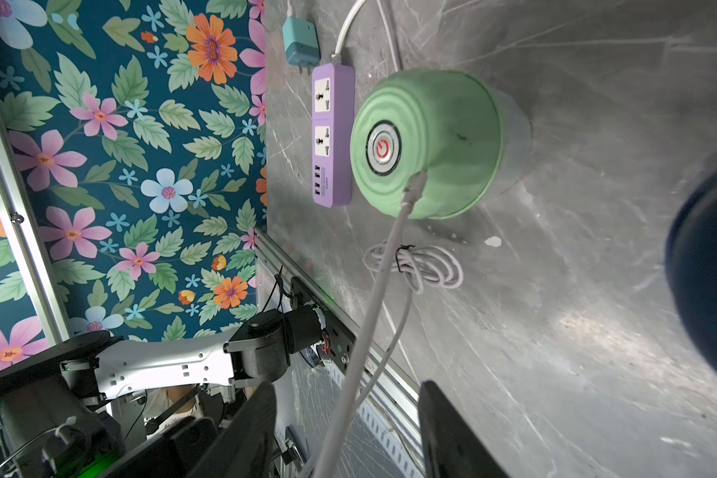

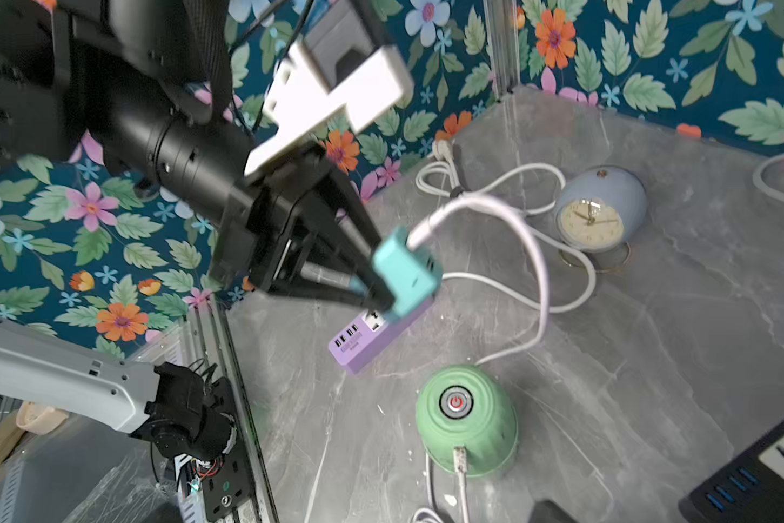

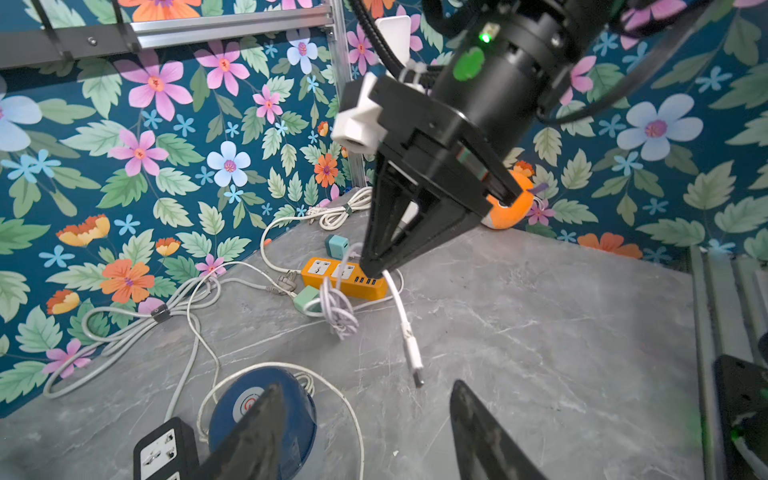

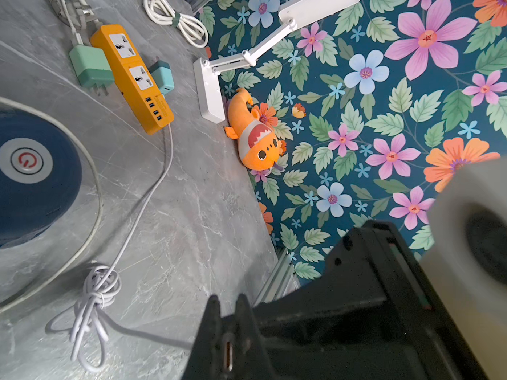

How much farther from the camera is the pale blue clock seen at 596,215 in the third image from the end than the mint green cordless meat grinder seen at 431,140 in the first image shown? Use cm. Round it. 26 cm
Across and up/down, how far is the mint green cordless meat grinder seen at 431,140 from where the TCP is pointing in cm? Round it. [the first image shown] right 5 cm; up 7 cm
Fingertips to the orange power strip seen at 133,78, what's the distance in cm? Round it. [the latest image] 36 cm
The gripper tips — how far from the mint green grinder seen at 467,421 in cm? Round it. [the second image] 23 cm
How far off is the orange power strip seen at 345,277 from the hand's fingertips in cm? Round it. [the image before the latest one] 38 cm
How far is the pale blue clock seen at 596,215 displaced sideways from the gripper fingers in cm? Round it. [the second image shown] right 27 cm
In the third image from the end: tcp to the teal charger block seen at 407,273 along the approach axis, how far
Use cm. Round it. 14 cm
